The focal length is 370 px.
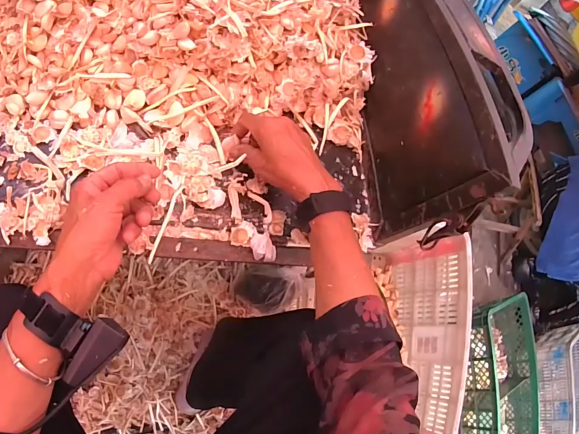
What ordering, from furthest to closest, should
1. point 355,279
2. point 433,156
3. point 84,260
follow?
point 433,156, point 355,279, point 84,260

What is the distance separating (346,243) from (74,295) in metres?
0.253

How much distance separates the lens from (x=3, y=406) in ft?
0.644

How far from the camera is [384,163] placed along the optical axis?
0.499m

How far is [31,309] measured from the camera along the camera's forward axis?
235 millimetres

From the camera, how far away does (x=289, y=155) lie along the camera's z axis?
1.246 ft

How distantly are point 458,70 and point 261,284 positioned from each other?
476 mm

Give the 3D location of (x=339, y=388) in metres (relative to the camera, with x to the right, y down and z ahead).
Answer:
(0.050, 0.149, 0.306)

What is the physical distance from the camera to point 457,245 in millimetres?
751

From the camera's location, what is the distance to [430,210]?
412mm

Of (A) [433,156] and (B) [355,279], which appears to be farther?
(A) [433,156]

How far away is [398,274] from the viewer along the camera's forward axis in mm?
910

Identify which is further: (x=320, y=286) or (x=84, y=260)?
(x=320, y=286)

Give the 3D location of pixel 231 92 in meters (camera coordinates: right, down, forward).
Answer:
(-0.067, -0.159, 0.449)

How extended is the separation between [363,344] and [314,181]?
164mm

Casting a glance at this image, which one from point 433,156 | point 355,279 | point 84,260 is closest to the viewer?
point 84,260

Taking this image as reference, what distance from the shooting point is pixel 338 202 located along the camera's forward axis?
379 millimetres

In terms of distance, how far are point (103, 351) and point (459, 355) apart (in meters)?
0.666

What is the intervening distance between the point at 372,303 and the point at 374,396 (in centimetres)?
8.5

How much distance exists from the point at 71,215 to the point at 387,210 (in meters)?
0.371

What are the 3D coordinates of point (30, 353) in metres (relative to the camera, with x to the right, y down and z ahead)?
(-0.201, 0.106, 0.225)

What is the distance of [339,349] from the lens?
1.045ft
